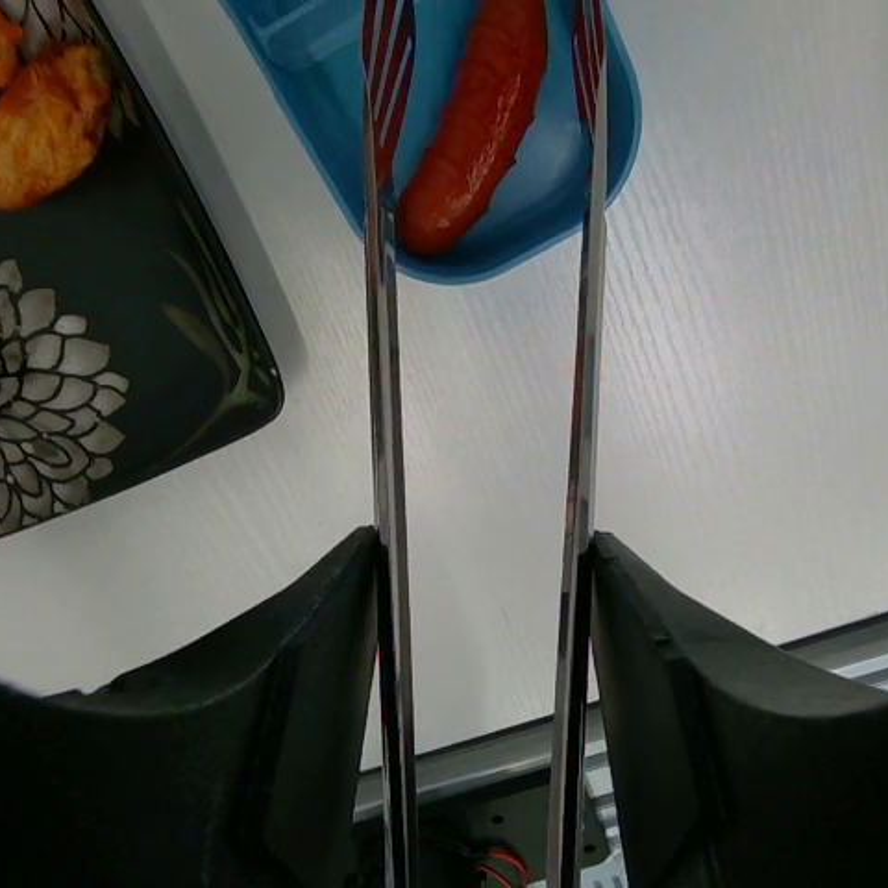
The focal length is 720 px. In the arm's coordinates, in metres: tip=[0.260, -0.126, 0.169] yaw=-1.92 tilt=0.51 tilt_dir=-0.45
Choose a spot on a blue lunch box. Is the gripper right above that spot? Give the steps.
Blue lunch box: pixel (542, 213)
Going straight down, the gripper lands at: (472, 362)
Offset right in the picture ~ 0.025 m
Offset up in the picture ~ 0.059 m
Picture right, in the arm's axes = (cos(yaw), sin(yaw)) = (cos(-1.92), sin(-1.92)) = (-0.342, -0.940)
Picture up, in the arm's axes = (-sin(yaw), cos(yaw)) = (0.940, -0.342)
Move = offset right * picture right + offset up * picture up = 0.025 * (-0.342, -0.940) + 0.059 * (0.940, -0.342) = (0.047, -0.044) m
New position = tip + move = (0.260, -0.126) + (0.047, -0.044) = (0.307, -0.170) m
Distance to move = sqrt(0.047**2 + (-0.044)**2) = 0.064 m
Lined up (within 0.02 m)? 0.064 >= 0.02, so no
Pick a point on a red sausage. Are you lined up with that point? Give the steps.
Red sausage: pixel (478, 121)
Going straight down, the gripper lands at: (472, 362)
Offset right in the picture ~ 0.000 m
Offset up in the picture ~ 0.090 m
Picture right, in the arm's axes = (cos(yaw), sin(yaw)) = (cos(-1.92), sin(-1.92)) = (-0.342, -0.940)
Picture up, in the arm's axes = (-sin(yaw), cos(yaw)) = (0.940, -0.342)
Move = offset right * picture right + offset up * picture up = 0.000 * (-0.342, -0.940) + 0.090 * (0.940, -0.342) = (0.085, -0.031) m
New position = tip + move = (0.260, -0.126) + (0.085, -0.031) = (0.345, -0.157) m
Distance to move = sqrt(0.085**2 + (-0.031)**2) = 0.090 m
Lined up (within 0.02 m)? 0.090 >= 0.02, so no
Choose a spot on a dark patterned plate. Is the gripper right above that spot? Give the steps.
Dark patterned plate: pixel (145, 333)
Going straight down, the gripper lands at: (472, 362)
Offset right in the picture ~ -0.127 m
Offset up in the picture ~ 0.013 m
Picture right, in the arm's axes = (cos(yaw), sin(yaw)) = (cos(-1.92), sin(-1.92)) = (-0.342, -0.940)
Picture up, in the arm's axes = (-sin(yaw), cos(yaw)) = (0.940, -0.342)
Move = offset right * picture right + offset up * picture up = -0.127 * (-0.342, -0.940) + 0.013 * (0.940, -0.342) = (0.056, 0.115) m
New position = tip + move = (0.260, -0.126) + (0.056, 0.115) = (0.316, -0.011) m
Distance to move = sqrt(0.056**2 + 0.115**2) = 0.128 m
Lined up (within 0.02 m)? 0.128 >= 0.02, so no
